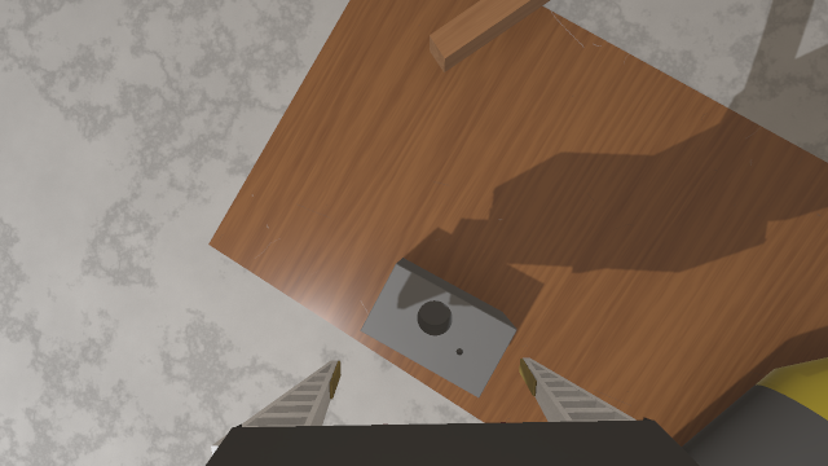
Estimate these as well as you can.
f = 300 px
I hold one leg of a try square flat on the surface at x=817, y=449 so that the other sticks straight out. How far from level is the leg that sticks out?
Approx. 53°
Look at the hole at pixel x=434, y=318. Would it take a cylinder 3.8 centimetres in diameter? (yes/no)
No
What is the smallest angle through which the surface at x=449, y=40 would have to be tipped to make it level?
Approx. 0°
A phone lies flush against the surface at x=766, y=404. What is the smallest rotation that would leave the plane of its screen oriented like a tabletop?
Approx. 89°
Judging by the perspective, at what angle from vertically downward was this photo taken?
Approx. 4°
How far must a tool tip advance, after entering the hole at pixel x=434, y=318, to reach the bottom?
Approx. 2.0 centimetres
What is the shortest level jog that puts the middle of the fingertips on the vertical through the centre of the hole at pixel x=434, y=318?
Approx. 1.2 centimetres
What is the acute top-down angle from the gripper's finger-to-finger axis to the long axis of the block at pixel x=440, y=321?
Approx. 29°
